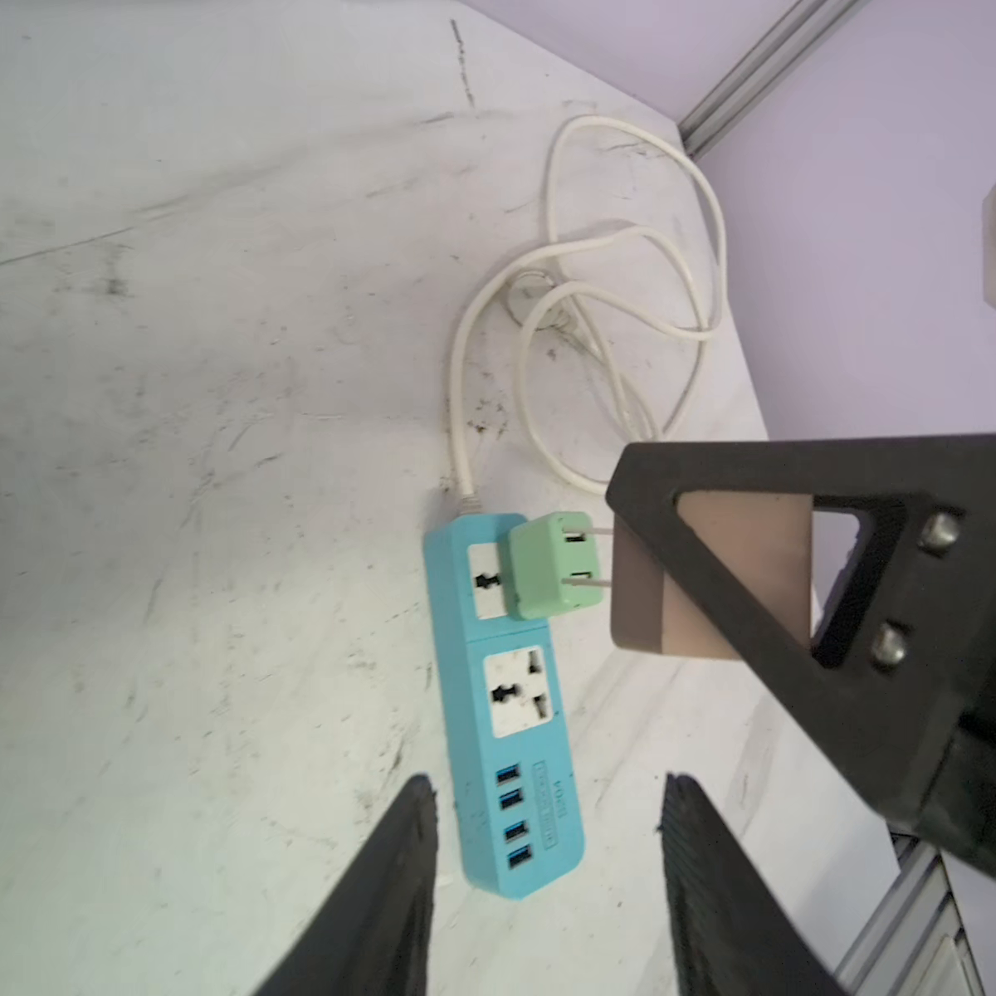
- Find the depth of the green plug.
a: 13.1 cm
b: 24.4 cm
c: 84.5 cm
d: 45.4 cm
- b: 24.4 cm
- Hey, how wide's the blue power strip?
a: 15.6 cm
b: 7.9 cm
c: 5.6 cm
d: 11.1 cm
- c: 5.6 cm
- What distance is the blue power strip from the camera at?
a: 11.9 cm
b: 25.1 cm
- b: 25.1 cm
